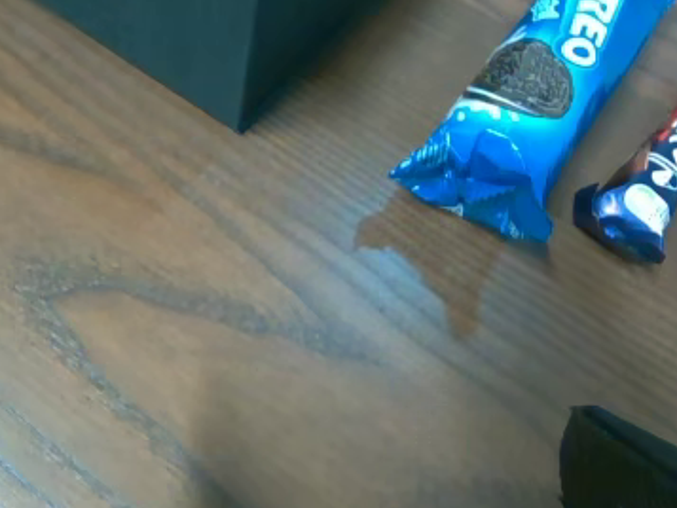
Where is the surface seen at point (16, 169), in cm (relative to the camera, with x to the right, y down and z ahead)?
(-11.3, -3.0, 20.2)

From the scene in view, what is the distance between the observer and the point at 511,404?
20.7cm

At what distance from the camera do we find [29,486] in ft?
0.526

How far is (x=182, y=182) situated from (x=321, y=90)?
73 millimetres

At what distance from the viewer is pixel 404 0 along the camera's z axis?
0.288 metres

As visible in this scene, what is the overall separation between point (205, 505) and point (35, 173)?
0.409 ft

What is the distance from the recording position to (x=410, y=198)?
23.6cm

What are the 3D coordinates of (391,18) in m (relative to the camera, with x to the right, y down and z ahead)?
(0.023, -0.107, 0.280)

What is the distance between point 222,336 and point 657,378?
0.484 feet

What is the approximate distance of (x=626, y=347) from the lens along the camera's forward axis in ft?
0.748

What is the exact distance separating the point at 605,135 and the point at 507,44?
73 mm

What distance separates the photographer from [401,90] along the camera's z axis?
261 millimetres

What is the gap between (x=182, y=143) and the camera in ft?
0.732

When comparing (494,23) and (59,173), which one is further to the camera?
(494,23)

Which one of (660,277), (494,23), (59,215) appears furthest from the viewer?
(494,23)

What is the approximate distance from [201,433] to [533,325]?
0.118m

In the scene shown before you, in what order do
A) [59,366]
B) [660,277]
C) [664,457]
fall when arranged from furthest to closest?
[660,277]
[59,366]
[664,457]

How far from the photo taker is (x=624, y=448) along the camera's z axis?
84mm

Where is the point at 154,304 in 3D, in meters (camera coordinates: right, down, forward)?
(-0.059, 0.016, 0.193)

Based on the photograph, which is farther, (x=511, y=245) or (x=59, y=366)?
(x=511, y=245)

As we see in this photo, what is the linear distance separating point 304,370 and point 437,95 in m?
0.134

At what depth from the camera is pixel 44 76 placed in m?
0.222

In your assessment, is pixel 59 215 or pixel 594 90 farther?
pixel 594 90
